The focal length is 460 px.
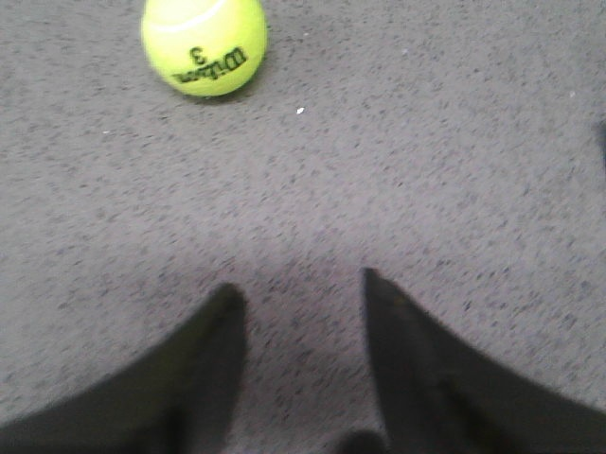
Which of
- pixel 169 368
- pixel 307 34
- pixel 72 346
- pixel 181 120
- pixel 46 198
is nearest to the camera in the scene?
pixel 169 368

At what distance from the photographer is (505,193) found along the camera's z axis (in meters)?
0.278

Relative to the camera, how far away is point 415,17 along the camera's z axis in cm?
33.0

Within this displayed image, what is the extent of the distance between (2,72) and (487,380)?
33.1 centimetres

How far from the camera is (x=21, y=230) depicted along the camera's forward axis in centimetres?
25.5

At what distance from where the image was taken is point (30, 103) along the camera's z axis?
0.940 ft

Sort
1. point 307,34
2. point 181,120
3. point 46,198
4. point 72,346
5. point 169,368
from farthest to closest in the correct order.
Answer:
point 307,34 → point 181,120 → point 46,198 → point 72,346 → point 169,368

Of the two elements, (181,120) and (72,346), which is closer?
(72,346)

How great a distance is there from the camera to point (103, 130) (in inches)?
11.10

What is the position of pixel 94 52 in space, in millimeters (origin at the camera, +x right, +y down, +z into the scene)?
(-136, -100, 304)

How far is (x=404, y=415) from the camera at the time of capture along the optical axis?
8.9 centimetres

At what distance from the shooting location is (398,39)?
322mm

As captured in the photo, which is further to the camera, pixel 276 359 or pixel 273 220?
pixel 273 220

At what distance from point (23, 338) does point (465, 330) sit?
0.225m

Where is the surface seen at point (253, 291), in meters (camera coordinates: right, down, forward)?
(-0.027, 0.046, 0.248)

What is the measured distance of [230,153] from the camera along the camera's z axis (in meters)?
0.280

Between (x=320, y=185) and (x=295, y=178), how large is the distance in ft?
0.050

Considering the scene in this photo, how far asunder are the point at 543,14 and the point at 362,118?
0.538ft

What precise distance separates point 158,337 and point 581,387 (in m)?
0.216

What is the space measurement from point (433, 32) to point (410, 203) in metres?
0.133

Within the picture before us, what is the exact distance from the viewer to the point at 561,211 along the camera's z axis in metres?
0.275

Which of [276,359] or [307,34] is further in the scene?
[307,34]

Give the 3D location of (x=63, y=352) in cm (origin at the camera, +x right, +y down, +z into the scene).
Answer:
(-11.9, 7.2, 23.2)
